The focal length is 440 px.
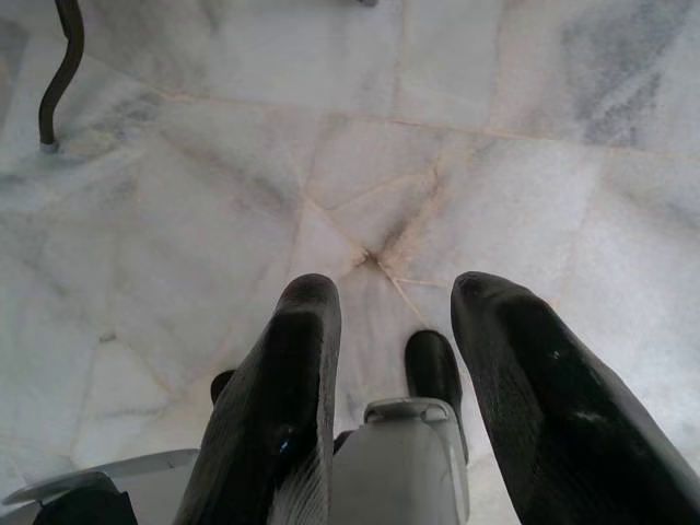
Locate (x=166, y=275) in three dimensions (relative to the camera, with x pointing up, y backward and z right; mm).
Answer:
(-25, -729, -309)

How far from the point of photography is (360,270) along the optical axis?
670 mm

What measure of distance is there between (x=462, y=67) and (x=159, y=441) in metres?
0.759

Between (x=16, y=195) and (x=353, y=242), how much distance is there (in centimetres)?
66.5

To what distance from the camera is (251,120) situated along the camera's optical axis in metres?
0.736

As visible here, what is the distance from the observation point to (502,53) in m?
0.669

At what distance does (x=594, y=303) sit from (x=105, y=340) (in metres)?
0.768

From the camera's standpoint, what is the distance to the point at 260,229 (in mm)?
707

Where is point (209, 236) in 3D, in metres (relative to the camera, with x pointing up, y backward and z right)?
(0.038, -0.723, -0.236)

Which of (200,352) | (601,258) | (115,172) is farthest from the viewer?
(115,172)

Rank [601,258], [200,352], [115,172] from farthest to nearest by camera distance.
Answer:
[115,172]
[200,352]
[601,258]

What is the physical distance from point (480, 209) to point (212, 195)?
1.414 feet

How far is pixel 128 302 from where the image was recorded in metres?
0.739

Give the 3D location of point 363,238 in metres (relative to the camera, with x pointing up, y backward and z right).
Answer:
(0.032, -0.675, 0.017)

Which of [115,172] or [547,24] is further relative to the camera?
[115,172]

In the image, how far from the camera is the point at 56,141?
0.828 m

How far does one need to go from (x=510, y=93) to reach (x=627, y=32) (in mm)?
186

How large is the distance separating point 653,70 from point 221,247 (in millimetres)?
698

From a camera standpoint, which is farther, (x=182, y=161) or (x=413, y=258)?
(x=182, y=161)

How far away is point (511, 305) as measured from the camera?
0.252ft

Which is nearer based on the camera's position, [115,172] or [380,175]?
[380,175]

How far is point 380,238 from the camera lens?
670 mm

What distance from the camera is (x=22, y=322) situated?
30.72 inches
